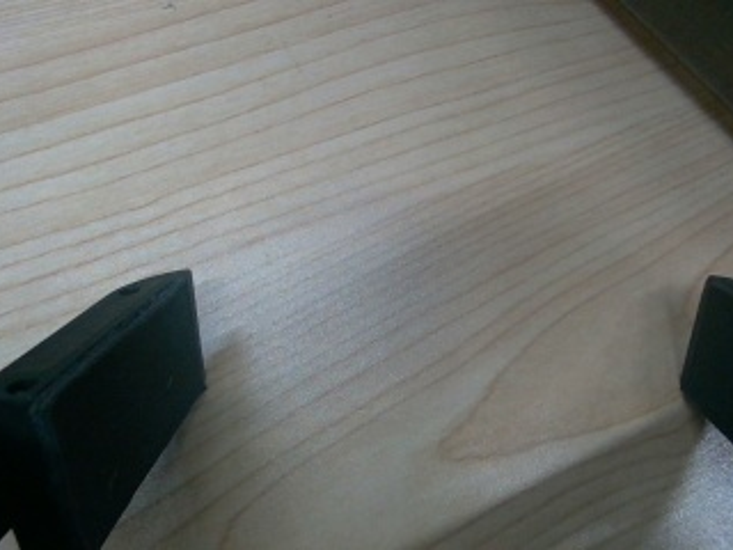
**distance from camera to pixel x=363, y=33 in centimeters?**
roughly 13.6 centimetres

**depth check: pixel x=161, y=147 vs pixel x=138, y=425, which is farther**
pixel x=161, y=147

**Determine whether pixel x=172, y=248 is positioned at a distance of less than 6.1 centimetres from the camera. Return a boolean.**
false

